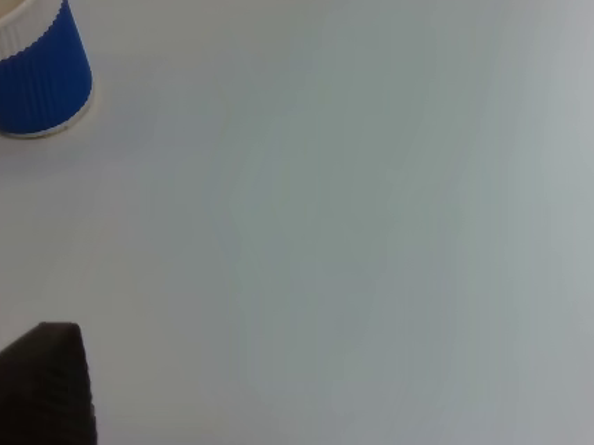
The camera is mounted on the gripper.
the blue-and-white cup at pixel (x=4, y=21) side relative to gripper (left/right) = Left.
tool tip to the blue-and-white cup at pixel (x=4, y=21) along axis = 10.8 in.
